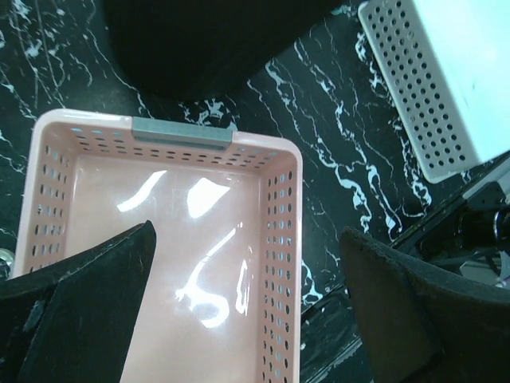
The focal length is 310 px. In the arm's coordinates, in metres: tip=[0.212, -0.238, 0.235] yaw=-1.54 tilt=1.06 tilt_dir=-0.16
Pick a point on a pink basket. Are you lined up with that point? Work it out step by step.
Pink basket: at (218, 191)
Where the gripper would land if lowered straight down: (191, 237)
Offset right in the image ≈ 0.028 m
Offset up in the image ≈ 0.050 m
Image right, in the arm's axes = (cos(yaw), sin(yaw)) = (cos(-1.54), sin(-1.54)) = (0.031, -1.000)
Image up, in the arm's axes = (-sin(yaw), cos(yaw)) = (1.000, 0.031)
Move = offset right × image right + offset up × image up = 0.028 × (0.031, -1.000) + 0.050 × (1.000, 0.031) = (0.051, -0.026) m
Goal = tip + move = (0.212, -0.238) + (0.051, -0.026) = (0.263, -0.264) m
Distance to move = √(0.051² + (-0.026)²) = 0.057 m
Lined up (within 0.02 m)? 0.057 ≥ 0.02, so no
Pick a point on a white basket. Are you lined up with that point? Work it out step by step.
White basket: at (441, 52)
Where the gripper would land if lowered straight down: (191, 237)
Offset right in the image ≈ 0.299 m
Offset up in the image ≈ 0.236 m
Image right, in the arm's axes = (cos(yaw), sin(yaw)) = (cos(-1.54), sin(-1.54)) = (0.031, -1.000)
Image up, in the arm's axes = (-sin(yaw), cos(yaw)) = (1.000, 0.031)
Move = offset right × image right + offset up × image up = 0.299 × (0.031, -1.000) + 0.236 × (1.000, 0.031) = (0.245, -0.292) m
Goal = tip + move = (0.212, -0.238) + (0.245, -0.292) = (0.457, -0.530) m
Distance to move = √(0.245² + (-0.292)²) = 0.381 m
Lined up (within 0.02 m)? 0.381 ≥ 0.02, so no
